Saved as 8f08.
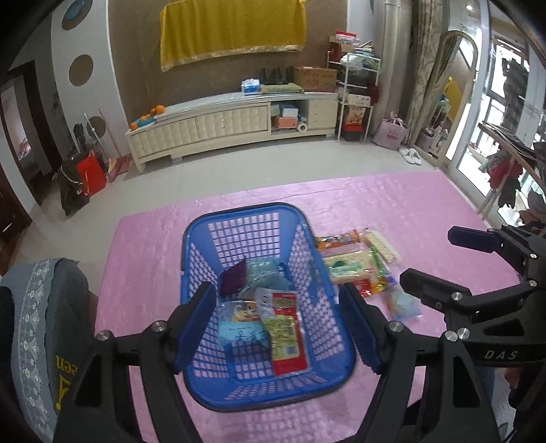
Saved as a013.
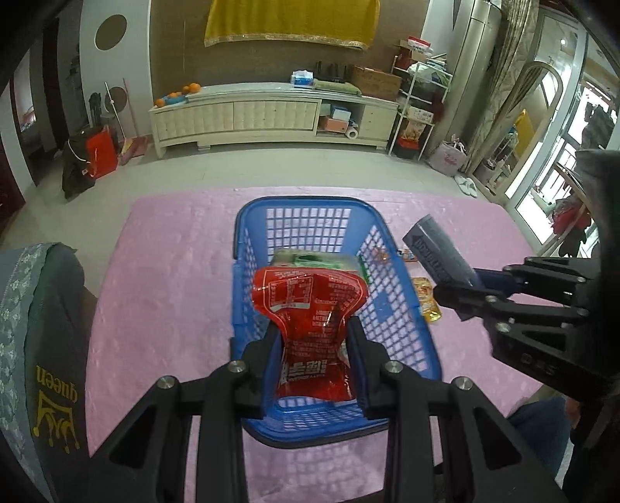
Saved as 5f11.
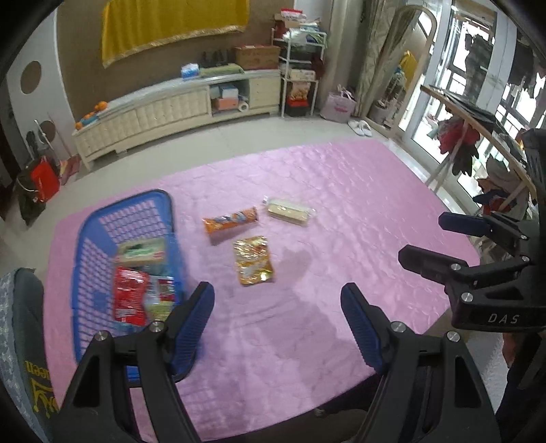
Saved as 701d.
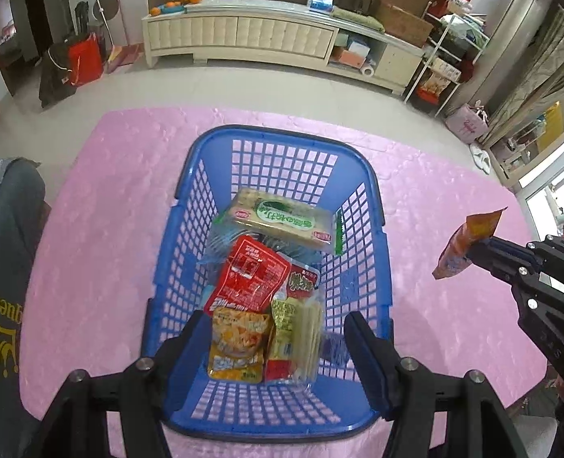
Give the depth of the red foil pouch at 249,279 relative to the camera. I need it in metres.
0.24
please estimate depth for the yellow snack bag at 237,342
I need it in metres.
0.23
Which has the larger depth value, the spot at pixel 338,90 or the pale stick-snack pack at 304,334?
spot at pixel 338,90
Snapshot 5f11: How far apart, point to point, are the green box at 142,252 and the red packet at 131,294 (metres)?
0.07
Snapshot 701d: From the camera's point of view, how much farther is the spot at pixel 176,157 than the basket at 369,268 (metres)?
0.15
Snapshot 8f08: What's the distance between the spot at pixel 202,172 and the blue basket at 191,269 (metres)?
1.25
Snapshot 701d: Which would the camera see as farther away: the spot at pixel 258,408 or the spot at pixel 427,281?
spot at pixel 427,281
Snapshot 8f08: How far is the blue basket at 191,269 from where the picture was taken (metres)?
0.26
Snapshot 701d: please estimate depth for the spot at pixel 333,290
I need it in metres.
0.26
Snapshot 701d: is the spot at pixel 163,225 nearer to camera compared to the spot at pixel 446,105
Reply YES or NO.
YES.
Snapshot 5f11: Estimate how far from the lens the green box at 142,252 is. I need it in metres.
0.27
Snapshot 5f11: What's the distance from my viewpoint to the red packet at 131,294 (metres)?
0.24
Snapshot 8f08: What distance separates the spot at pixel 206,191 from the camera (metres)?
1.24
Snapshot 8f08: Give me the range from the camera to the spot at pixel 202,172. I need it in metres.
1.36
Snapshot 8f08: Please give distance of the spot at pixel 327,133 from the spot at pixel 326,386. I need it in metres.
1.84
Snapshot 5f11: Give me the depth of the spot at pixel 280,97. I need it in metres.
1.51
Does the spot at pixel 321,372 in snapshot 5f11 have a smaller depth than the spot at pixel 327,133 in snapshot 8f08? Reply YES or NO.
YES.
